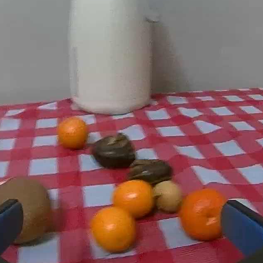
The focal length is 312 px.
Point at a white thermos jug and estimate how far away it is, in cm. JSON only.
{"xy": [110, 27], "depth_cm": 41.8}
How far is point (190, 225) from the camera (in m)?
0.212
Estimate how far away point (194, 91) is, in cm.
63.1
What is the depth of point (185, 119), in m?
0.448
